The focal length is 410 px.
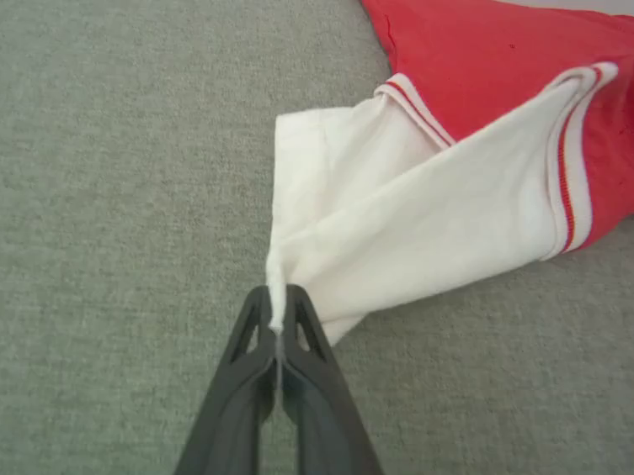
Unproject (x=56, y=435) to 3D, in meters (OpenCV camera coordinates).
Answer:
(-0.070, 0.054, 0.107)

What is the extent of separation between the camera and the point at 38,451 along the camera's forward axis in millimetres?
104

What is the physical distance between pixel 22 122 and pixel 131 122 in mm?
43

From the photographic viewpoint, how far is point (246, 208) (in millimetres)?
153

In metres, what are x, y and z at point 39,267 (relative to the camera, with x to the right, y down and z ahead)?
(-0.089, 0.010, 0.128)

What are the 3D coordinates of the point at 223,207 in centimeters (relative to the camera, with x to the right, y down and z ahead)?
(-3.5, -1.1, 15.2)

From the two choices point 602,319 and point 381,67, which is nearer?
point 602,319

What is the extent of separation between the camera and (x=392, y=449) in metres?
0.121

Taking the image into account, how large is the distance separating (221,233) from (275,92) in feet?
0.274

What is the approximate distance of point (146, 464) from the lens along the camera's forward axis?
0.354ft

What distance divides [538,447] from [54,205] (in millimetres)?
178

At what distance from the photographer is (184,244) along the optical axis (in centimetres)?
14.1

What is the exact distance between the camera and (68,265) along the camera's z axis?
130mm

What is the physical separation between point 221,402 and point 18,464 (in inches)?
3.14

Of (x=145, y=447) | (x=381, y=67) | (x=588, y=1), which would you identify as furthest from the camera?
(x=588, y=1)

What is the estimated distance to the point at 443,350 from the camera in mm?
139

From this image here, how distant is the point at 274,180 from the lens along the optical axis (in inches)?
6.35

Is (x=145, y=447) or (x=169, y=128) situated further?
(x=169, y=128)

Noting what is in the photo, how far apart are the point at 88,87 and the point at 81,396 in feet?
0.435

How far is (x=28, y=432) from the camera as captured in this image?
106mm

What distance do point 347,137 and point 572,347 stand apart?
11.1 cm

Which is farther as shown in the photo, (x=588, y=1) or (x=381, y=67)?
(x=588, y=1)

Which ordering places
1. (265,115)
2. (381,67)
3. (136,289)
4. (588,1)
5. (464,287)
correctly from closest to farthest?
(136,289) < (464,287) < (265,115) < (381,67) < (588,1)
